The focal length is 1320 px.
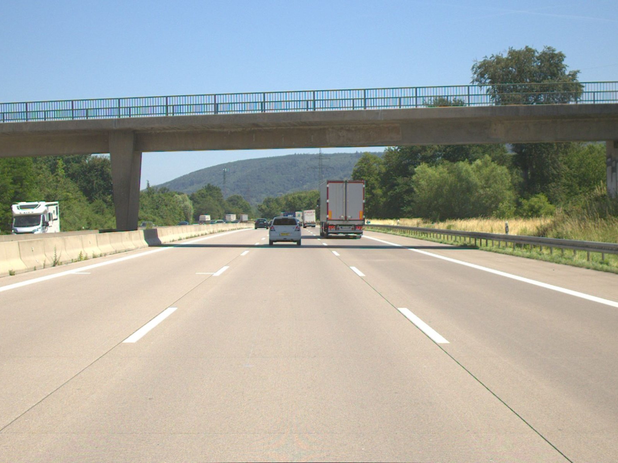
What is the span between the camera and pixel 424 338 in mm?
16469

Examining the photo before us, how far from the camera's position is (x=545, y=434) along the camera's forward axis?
9.26 meters

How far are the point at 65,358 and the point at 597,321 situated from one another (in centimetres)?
852

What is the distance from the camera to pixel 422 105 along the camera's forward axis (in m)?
62.4

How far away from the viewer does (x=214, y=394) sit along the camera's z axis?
11.3 metres

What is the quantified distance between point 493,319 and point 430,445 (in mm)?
10780

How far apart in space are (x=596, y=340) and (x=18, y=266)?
65.8ft

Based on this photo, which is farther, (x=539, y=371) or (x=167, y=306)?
(x=167, y=306)

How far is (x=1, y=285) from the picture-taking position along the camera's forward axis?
27776 millimetres

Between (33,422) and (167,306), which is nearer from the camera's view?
(33,422)

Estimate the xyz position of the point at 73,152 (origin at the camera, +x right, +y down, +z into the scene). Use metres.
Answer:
(-12.25, -4.11, 68.75)

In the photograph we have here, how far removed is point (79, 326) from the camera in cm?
1787

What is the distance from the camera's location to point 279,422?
9757 millimetres

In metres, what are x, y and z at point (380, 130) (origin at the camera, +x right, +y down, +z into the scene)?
(3.50, -4.90, 64.70)

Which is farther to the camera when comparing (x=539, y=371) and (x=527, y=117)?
(x=527, y=117)

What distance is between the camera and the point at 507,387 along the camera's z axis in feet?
38.7

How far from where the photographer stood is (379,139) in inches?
2552

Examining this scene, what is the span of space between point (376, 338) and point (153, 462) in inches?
327

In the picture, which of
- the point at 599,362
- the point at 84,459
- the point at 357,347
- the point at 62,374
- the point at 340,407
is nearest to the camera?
the point at 84,459

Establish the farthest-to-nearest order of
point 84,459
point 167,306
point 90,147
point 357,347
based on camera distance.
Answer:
point 90,147
point 167,306
point 357,347
point 84,459

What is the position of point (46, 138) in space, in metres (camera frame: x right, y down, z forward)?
(-13.65, -4.79, 68.65)

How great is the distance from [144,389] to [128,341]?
4.53 meters

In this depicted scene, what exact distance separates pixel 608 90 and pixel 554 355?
54.1 m
